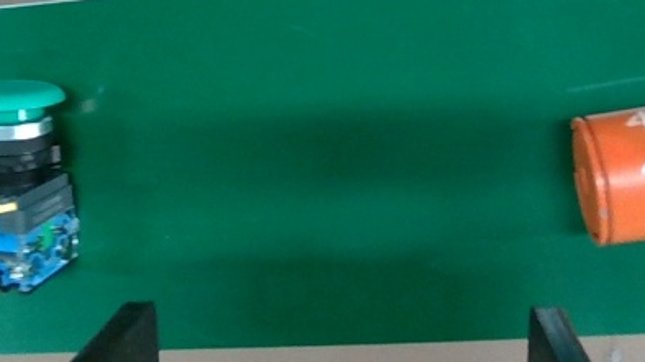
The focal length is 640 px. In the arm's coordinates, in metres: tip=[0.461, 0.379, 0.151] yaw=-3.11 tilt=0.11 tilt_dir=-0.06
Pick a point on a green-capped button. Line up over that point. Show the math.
Green-capped button: pixel (5, 102)
Spot straight below the gripper: (384, 220)
Error right in the image ≈ -0.139 m
Error up in the image ≈ 0.049 m
Image right, in the arm's axes = (cos(yaw), sin(yaw)) = (cos(-3.11), sin(-3.11)) = (-1.000, -0.032)
Image up, in the arm's axes = (-sin(yaw), cos(yaw)) = (0.032, -1.000)
Move = error right × image right + error up × image up = -0.139 × (-1.000, -0.032) + 0.049 × (0.032, -1.000) = (0.141, -0.045) m
Target = tip + move = (0.461, 0.379) + (0.141, -0.045) = (0.602, 0.334) m
Length of the move = √(0.141² + (-0.045)²) = 0.148 m
Already lined up (within 0.02 m)? 0.148 ≥ 0.02, so no
